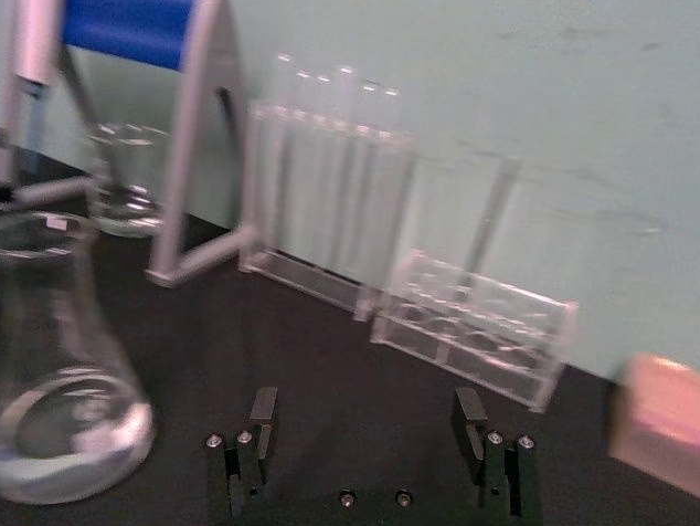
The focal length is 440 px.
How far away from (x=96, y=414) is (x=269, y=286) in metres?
0.24

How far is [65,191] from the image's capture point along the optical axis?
60.2 centimetres

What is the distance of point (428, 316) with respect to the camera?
1.504 ft

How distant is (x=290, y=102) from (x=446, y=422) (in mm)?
325

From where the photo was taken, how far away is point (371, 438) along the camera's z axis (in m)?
0.32

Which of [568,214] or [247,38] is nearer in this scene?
[568,214]

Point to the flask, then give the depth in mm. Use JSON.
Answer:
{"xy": [57, 374], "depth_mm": 236}

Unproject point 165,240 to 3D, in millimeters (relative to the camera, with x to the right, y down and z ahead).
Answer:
(-185, -23, 433)

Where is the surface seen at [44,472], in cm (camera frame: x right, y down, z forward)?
(-16.5, 11.3, 23.1)

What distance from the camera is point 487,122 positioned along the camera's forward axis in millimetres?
393

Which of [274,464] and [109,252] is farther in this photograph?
[109,252]

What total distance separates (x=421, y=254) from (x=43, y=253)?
347mm

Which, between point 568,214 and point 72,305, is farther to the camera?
point 568,214

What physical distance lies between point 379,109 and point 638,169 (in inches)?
8.86

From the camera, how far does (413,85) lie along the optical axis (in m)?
0.41

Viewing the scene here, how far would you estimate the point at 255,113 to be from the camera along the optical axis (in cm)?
42.3

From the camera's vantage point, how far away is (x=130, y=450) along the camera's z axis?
0.26 meters

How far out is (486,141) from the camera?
1.310 ft
